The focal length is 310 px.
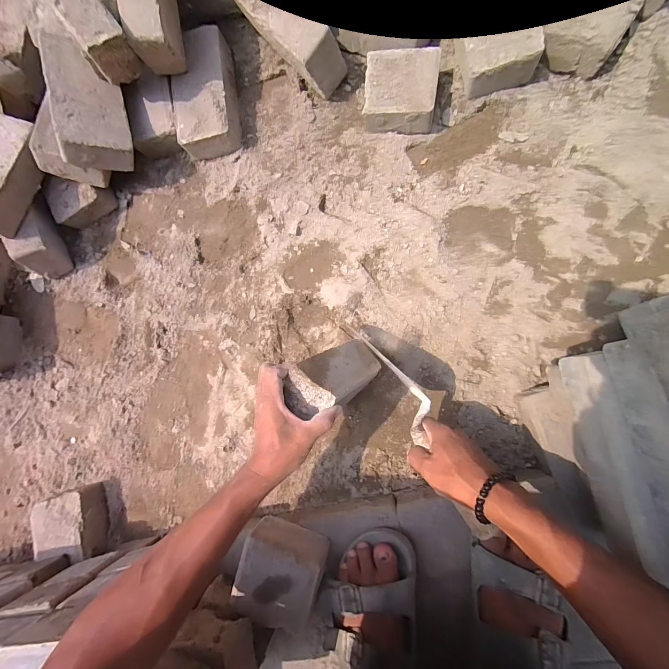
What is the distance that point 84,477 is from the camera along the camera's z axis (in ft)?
1.946

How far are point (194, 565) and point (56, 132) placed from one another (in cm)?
63.7

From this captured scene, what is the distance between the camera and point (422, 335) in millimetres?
508

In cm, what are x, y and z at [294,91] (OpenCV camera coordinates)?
(-7.6, -45.8, 58.3)

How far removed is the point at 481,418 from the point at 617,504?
18.0 centimetres

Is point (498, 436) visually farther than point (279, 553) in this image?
Yes

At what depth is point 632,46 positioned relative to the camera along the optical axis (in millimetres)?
481

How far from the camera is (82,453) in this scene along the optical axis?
60.5 cm

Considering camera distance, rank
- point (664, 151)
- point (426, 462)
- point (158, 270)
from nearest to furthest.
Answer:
1. point (426, 462)
2. point (664, 151)
3. point (158, 270)

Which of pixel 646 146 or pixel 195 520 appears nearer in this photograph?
pixel 195 520

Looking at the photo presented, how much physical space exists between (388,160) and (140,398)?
0.646m

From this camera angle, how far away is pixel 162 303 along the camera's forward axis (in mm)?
615

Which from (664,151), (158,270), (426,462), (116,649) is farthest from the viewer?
(158,270)

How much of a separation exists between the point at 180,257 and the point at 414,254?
1.475ft

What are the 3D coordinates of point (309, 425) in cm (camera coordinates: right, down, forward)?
(-2.8, 10.3, 35.1)

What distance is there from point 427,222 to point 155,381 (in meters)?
0.581

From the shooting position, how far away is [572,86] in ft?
1.637

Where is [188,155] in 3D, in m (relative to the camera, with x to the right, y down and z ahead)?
(-0.286, -0.352, 0.608)

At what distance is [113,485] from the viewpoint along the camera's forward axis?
58.4 cm

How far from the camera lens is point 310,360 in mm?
373

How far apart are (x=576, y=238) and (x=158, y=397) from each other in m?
0.771

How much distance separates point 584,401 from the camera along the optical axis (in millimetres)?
321

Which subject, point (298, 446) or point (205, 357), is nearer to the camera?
point (298, 446)
